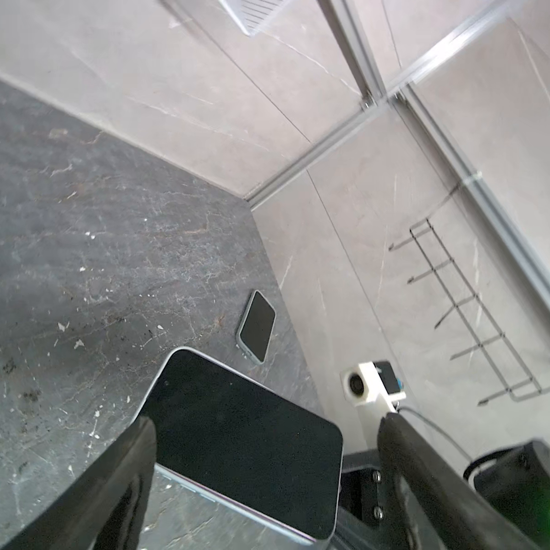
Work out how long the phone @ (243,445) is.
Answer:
14.6 cm
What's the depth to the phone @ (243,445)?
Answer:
20.8 cm
